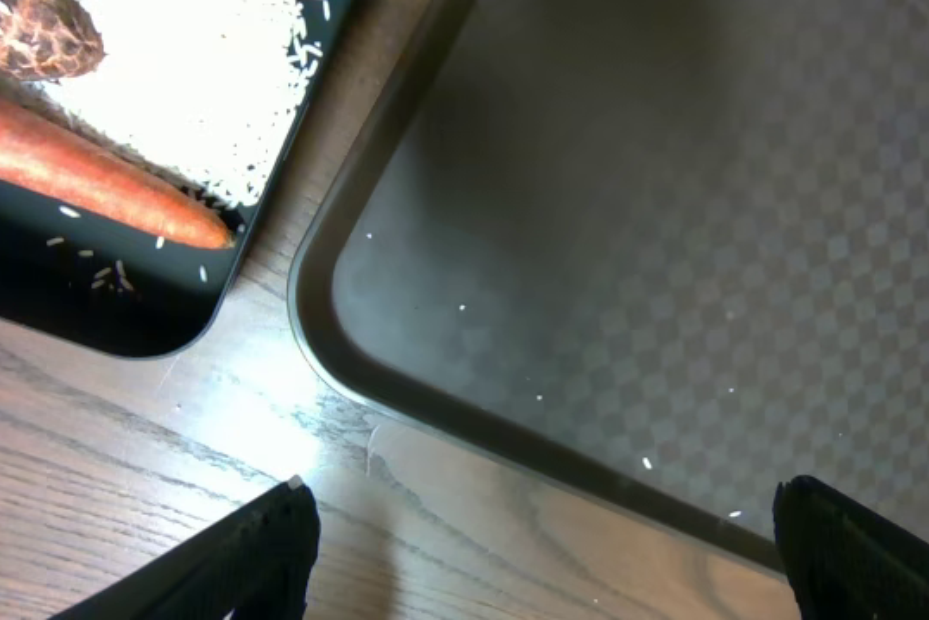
- the carrot near (x=47, y=161) lateral side vs the fingertips: left
- the carrot near (x=47, y=161) along-axis offset from the gripper tips: 114 millimeters
- TCP vertical move in camera frame for the carrot near (x=47, y=161): up
